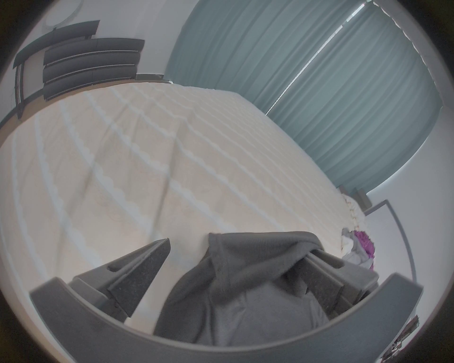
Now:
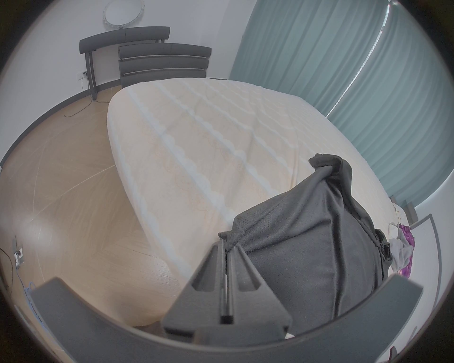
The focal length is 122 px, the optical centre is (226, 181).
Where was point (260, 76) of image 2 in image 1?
[197, 70]
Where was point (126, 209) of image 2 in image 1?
out of view
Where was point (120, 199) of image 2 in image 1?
out of view
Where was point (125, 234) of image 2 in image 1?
out of view
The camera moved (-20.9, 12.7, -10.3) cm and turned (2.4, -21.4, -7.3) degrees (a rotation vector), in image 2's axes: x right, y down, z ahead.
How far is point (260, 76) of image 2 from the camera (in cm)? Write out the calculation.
Same point in image 1: (197, 70)
Lens distortion: too large to triangulate
Estimated depth ≈ 139.8 cm
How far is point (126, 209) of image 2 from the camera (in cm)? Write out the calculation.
Same point in image 1: out of view, so can't triangulate
Estimated depth ≈ 45.0 cm
